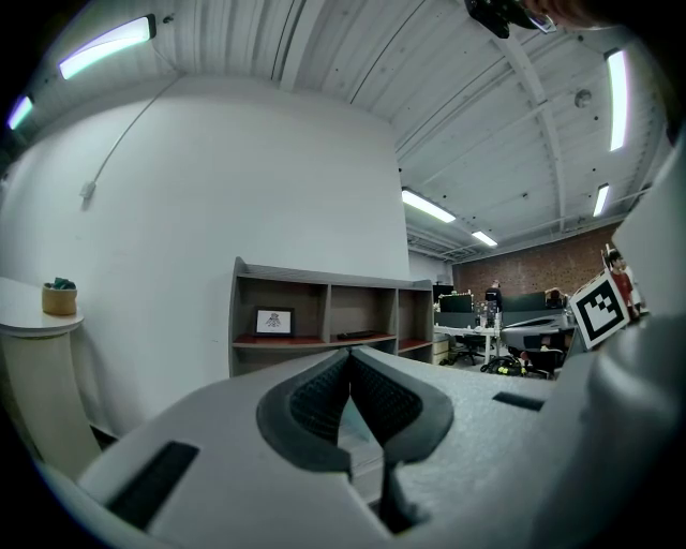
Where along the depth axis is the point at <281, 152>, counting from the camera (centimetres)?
Approximately 69.6 cm

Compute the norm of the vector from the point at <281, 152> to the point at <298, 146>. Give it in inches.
Approximately 4.5 in

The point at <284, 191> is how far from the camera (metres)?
Approximately 0.675 m

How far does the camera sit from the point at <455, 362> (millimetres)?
Approximately 2378 mm

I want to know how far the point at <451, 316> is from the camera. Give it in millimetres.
Approximately 2303 mm

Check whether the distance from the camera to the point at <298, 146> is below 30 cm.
No

